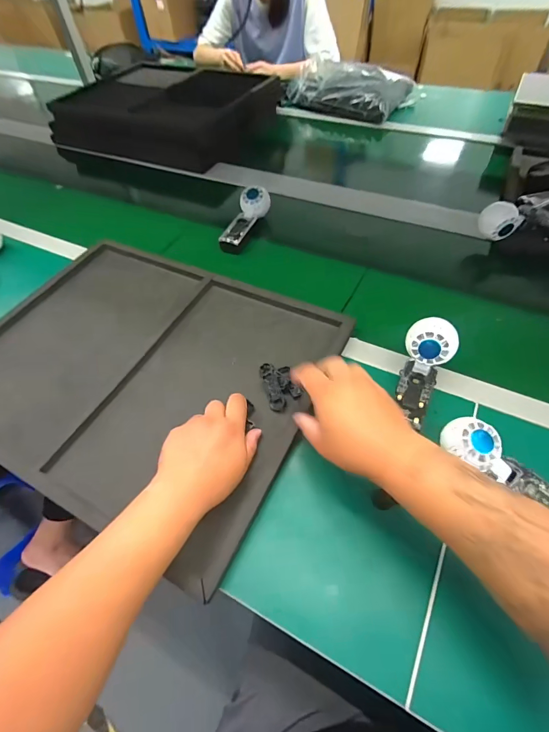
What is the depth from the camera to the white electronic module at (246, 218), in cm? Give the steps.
Opposite edges: (262, 187), (229, 253)
Actual size across the view ≈ 15.1 cm
Size in the image = sqrt((262 - 229)^2 + (253 - 187)^2) = 74 px
Focal length ≈ 360 px
Distance from the camera = focal length * actual size / size in the image = 360 * 15.1 / 74 = 73.5 cm
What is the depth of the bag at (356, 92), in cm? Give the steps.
Opposite edges: (292, 80), (407, 100)
Actual size across the view ≈ 37.0 cm
Size in the image = sqrt((407 - 292)^2 + (100 - 80)^2) = 117 px
Distance from the camera = focal length * actual size / size in the image = 360 * 37.0 / 117 = 113.8 cm
